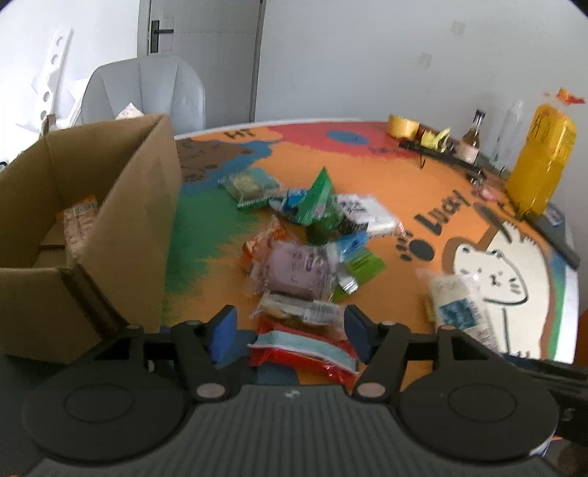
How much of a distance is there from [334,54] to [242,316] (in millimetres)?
1419

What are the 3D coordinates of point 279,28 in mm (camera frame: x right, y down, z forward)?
(-83, -1428, 1377)

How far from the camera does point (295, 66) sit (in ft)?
4.589

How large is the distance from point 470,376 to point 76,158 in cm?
34.0

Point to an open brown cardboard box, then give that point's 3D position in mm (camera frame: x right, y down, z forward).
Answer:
[121,228], at (-83, -9, 116)

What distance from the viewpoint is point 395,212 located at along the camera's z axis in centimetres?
32.1

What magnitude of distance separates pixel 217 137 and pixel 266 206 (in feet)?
0.807

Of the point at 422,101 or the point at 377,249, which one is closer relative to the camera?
the point at 377,249

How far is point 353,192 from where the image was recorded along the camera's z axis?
1.132ft

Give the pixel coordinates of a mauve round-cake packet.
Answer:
(297,270)

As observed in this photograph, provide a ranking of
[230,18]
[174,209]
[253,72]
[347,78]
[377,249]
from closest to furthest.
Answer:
[174,209], [377,249], [347,78], [230,18], [253,72]

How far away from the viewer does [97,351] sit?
69mm

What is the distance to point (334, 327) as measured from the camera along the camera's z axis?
169 mm

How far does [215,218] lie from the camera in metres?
0.270

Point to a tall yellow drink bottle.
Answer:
[540,158]

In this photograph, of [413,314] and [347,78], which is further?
[347,78]

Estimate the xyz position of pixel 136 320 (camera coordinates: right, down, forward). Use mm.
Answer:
(-76, 37, 116)

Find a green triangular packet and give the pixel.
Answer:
(317, 198)

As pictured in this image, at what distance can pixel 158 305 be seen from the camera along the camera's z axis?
152mm

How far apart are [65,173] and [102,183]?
0.165 feet

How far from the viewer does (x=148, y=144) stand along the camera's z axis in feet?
0.522
